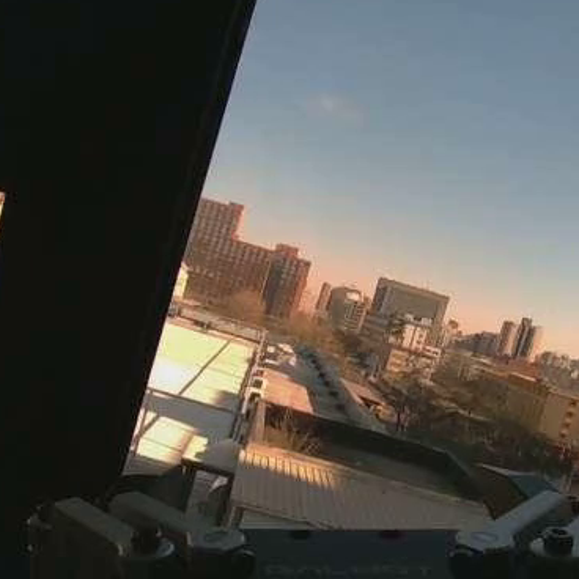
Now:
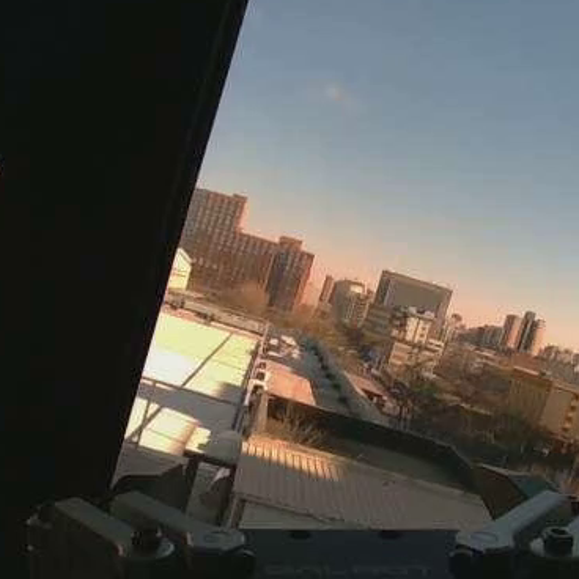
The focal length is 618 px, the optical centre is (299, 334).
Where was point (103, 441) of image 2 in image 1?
[107, 451]
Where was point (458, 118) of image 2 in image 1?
[454, 128]
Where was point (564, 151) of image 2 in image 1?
[559, 160]
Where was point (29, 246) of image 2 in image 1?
[26, 256]
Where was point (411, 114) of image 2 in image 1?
[408, 123]
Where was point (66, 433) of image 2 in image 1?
[65, 443]
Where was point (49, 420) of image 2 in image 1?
[47, 430]
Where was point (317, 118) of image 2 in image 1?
[314, 128]
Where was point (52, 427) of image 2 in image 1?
[51, 437]
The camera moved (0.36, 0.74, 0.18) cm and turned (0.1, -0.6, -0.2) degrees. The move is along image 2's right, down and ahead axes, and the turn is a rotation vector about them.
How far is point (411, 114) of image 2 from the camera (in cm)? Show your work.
Match in image 1: (408, 123)
Lens distortion: small
Without the rotation = (408, 123) rotated by (-0.1, 0.6, 0.2) degrees = (415, 124)
Shift in y = 124 − 114 = 10 px
Pixels from centre = 124 − 334 = -210 px
Depth = (focal length × move down − pixels from centre × move ahead) ÷ shift = (618 × 0.74 − (-210) × 0.18) ÷ 10 = (457.32 − (-37.8)) ÷ 10 = 495.12 ÷ 10 = 49.5 cm
